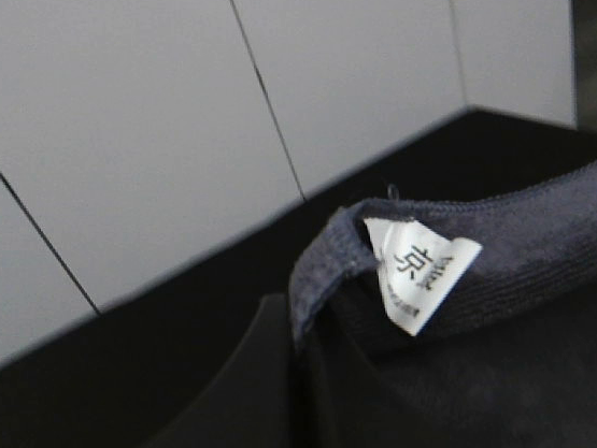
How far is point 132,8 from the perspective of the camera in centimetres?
68.6

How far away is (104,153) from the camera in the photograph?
75.0cm

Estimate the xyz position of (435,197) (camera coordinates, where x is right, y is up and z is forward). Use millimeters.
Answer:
(217, 43, 844)

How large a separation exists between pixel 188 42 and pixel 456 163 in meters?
0.482

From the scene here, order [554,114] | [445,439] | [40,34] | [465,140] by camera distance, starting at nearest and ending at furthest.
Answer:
[445,439]
[40,34]
[465,140]
[554,114]

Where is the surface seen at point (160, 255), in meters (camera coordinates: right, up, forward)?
(-0.224, -0.050, 0.866)

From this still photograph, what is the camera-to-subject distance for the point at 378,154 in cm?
98.5

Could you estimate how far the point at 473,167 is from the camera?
881 mm

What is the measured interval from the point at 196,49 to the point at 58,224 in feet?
1.046

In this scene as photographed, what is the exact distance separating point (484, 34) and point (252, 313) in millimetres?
674

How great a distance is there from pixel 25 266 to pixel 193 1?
17.62 inches

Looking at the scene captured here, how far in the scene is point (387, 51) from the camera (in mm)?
898

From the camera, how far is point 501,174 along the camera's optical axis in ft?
2.753

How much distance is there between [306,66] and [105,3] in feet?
1.021

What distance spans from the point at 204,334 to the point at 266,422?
69.6cm

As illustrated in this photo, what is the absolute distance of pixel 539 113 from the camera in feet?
3.806

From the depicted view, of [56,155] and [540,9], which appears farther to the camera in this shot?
[540,9]

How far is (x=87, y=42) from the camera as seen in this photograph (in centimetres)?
67.9

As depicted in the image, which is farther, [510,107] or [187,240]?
[510,107]

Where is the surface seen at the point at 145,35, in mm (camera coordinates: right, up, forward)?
(-207, 255, 708)

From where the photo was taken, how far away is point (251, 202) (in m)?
0.902

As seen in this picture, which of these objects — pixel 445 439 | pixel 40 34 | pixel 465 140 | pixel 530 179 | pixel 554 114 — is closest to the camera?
pixel 445 439

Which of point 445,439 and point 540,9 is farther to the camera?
point 540,9
